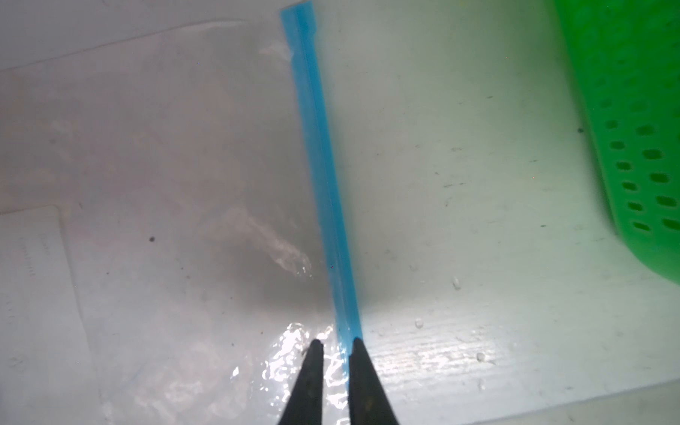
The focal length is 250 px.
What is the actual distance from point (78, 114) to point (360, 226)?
0.141 meters

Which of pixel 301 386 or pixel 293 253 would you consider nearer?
pixel 301 386

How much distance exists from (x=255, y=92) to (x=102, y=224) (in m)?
0.095

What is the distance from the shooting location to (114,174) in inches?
4.63

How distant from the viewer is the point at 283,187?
4.56 inches

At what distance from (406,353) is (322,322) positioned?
0.042m

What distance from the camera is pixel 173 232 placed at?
0.119 metres

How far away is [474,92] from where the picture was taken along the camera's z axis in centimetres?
10.9

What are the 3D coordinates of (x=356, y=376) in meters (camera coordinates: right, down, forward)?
(0.005, 0.046, 0.077)

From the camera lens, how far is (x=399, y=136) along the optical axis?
11.2 cm

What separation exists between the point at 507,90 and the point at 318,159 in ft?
0.280

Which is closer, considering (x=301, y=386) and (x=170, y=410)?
(x=301, y=386)

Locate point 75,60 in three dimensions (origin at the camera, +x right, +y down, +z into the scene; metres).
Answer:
(-0.123, -0.067, 0.114)

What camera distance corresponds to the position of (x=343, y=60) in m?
0.110

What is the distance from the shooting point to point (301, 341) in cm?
12.2

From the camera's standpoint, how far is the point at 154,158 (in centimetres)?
11.6

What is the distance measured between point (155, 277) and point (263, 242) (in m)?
0.056

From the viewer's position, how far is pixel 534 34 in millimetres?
106

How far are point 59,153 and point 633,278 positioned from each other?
267mm

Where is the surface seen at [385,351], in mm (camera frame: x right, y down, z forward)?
(21, 61, 121)

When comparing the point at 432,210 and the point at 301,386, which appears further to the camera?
the point at 432,210
